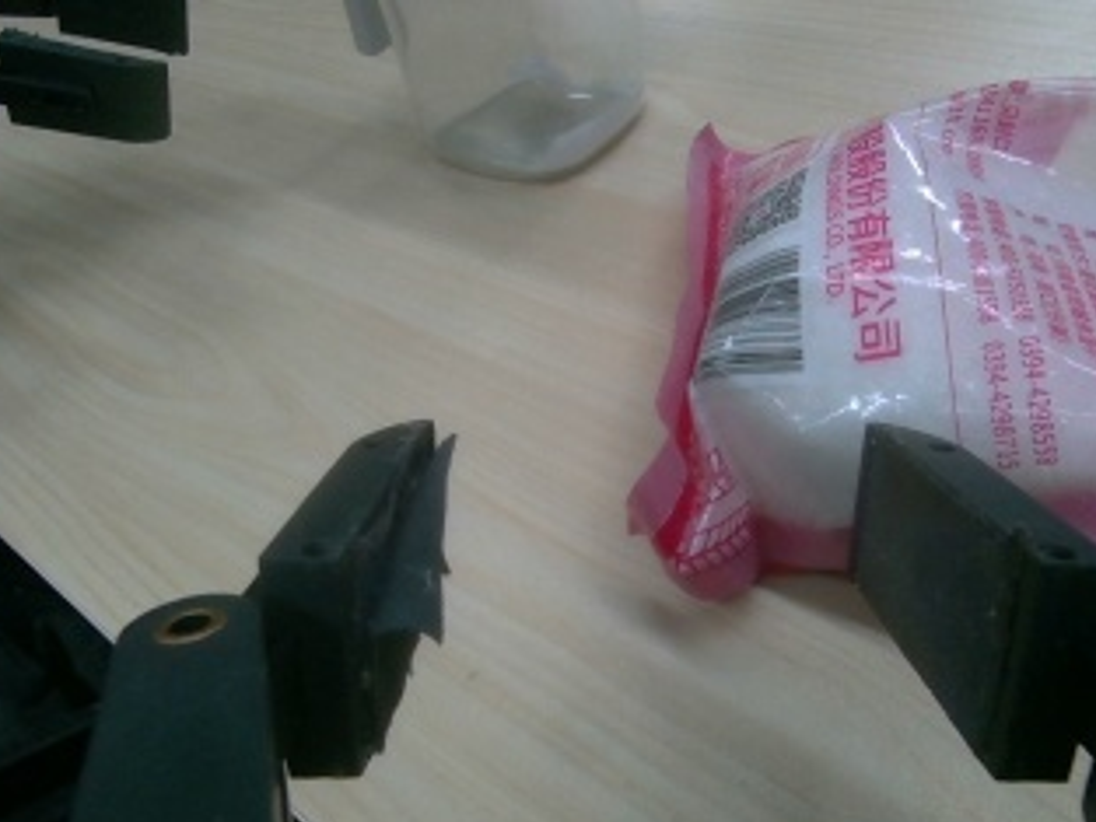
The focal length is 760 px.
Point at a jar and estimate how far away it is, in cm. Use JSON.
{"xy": [526, 89], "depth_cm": 26.2}
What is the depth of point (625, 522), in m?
0.173
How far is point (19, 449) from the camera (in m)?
0.221
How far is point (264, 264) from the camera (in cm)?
26.0
